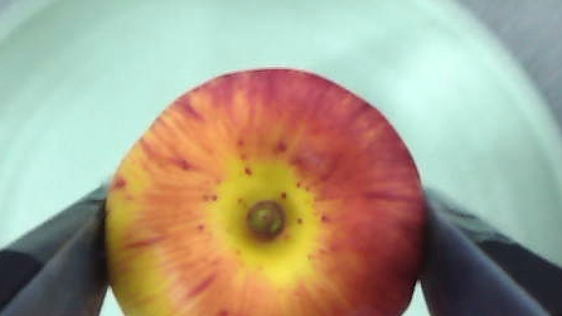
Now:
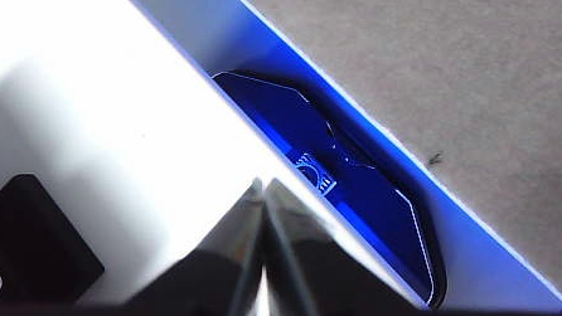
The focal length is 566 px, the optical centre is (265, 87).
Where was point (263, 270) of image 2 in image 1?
on the gripper
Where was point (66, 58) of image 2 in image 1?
out of view
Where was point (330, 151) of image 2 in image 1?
out of view
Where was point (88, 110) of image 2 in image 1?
out of view
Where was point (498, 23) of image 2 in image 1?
out of view
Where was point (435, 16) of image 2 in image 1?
out of view
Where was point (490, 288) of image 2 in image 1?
out of view
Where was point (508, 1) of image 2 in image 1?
out of view
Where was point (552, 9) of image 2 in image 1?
out of view
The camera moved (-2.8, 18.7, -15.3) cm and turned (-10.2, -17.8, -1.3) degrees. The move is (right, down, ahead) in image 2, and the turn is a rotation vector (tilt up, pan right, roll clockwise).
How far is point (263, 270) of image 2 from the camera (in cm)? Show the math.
Same point in image 1: it moves with the camera, so can't triangulate
Estimated depth ≈ 12.3 cm
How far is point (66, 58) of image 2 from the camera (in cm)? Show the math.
Same point in image 1: out of view, so can't triangulate
Estimated depth ≈ 37.9 cm
